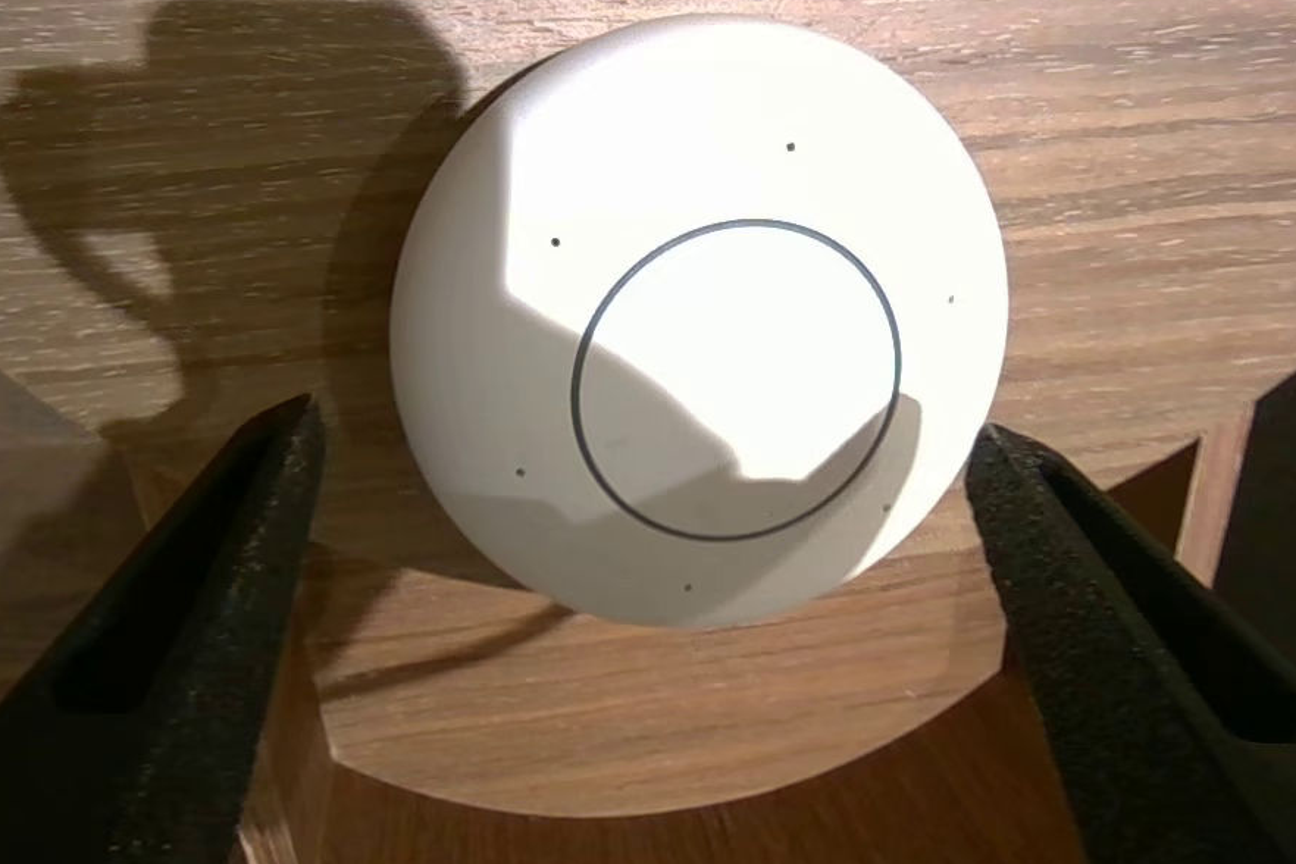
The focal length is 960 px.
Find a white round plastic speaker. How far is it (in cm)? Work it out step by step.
Location: (700, 307)
Endpoints: (699, 18), (699, 625)
Span in pixels = 625 - 18 = 607 px
Real span ≈ 8.3 cm
Distance from the camera = focal length * real span / span in pixels = 960 * 8.3 / 607 = 13.1 cm
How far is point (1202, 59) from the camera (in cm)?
16.5
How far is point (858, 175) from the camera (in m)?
0.123
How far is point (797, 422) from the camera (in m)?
0.131
